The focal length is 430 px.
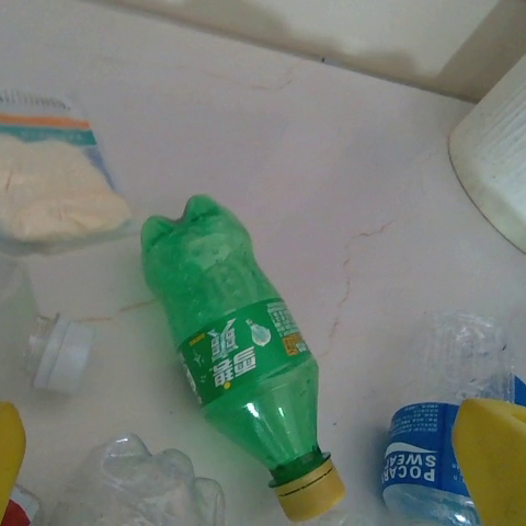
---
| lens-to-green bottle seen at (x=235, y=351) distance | 190 mm |
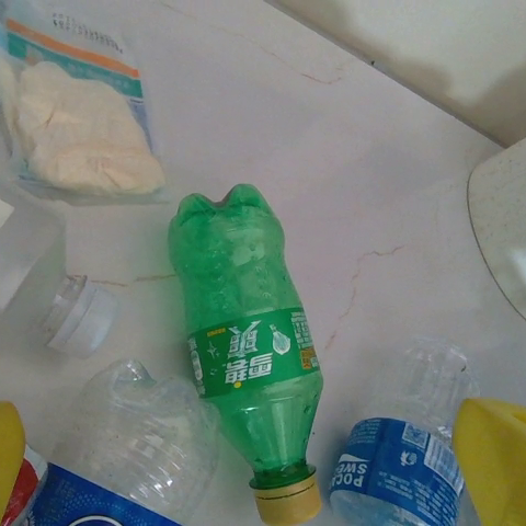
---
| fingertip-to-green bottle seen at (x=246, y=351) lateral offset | right by 5 mm |
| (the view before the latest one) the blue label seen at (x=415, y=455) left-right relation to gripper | right |
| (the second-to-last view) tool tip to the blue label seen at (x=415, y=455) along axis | 83 mm |
